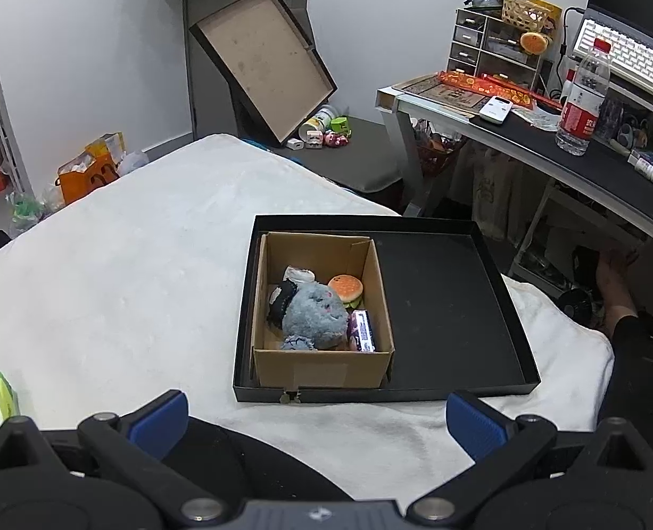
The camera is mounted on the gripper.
estimated 3D distance, pixel column 264, row 106 to the purple packet at pixel column 362, row 331 ... 75.5 centimeters.
estimated 3D distance, the grey-blue plush toy at pixel column 315, row 316 to the black tray at pixel column 446, row 311 ... 23.3 centimeters.
estimated 3D distance, the brown cardboard box at pixel column 323, row 369 to the small burger toy at pixel column 346, row 287 ... 16.3 centimeters.
estimated 3D distance, the desk at pixel column 589, row 162 to the box lid at pixel column 265, row 61 ... 86.1 centimeters.
estimated 3D distance, pixel column 577, row 221 to pixel column 263, row 365 ... 100.2 centimeters.
